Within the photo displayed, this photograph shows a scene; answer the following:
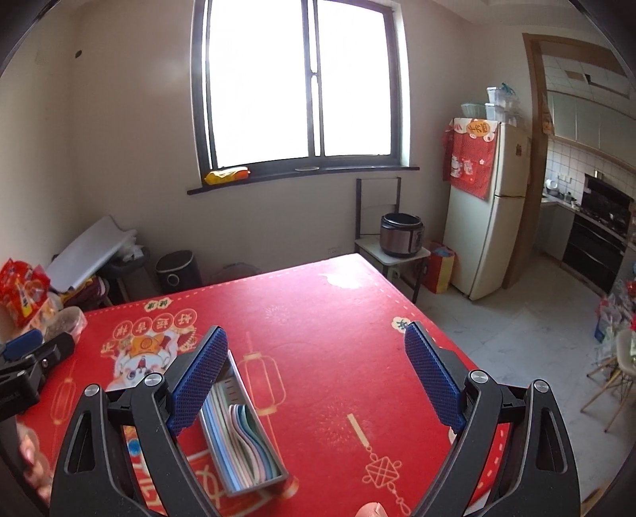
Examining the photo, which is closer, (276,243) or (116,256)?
(116,256)

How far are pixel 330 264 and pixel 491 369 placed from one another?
1237 mm

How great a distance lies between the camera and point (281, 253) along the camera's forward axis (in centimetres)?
155.9

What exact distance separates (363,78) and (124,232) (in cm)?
182.4

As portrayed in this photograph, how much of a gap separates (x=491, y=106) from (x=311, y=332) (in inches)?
67.84

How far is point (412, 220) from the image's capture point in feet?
4.681

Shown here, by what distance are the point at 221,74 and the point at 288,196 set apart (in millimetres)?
886

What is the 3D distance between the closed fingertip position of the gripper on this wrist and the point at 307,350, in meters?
0.405

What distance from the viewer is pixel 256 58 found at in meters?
1.056

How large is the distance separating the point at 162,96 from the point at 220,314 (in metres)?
1.222

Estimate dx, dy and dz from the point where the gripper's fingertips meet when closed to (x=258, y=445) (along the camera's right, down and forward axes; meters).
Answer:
(-0.086, 0.245, 0.171)

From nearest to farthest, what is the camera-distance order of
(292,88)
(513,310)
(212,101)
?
(212,101) → (292,88) → (513,310)

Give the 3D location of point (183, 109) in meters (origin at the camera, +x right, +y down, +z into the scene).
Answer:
(-0.700, -0.834, 0.990)

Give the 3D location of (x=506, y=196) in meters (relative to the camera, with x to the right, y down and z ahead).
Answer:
(1.301, -0.459, 1.233)

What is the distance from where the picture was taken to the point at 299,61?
1.144 metres

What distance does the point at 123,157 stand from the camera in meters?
0.958

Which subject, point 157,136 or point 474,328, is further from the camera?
point 474,328

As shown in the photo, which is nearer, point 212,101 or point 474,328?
point 212,101

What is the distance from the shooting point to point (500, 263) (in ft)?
5.067

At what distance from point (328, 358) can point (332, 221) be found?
1.206 metres

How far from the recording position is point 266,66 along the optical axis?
1103mm

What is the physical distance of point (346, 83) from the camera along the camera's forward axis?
1309 mm

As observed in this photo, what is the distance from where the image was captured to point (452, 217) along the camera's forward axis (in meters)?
1.677

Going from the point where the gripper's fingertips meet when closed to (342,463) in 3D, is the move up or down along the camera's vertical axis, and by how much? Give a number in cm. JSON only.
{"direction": "down", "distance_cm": 27.0}

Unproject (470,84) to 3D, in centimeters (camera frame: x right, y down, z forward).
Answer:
(135.0, -155.2, 135.4)

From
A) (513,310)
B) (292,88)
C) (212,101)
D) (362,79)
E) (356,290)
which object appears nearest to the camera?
(356,290)

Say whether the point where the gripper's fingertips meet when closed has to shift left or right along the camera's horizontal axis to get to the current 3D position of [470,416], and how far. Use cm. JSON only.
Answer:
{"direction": "right", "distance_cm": 4.8}
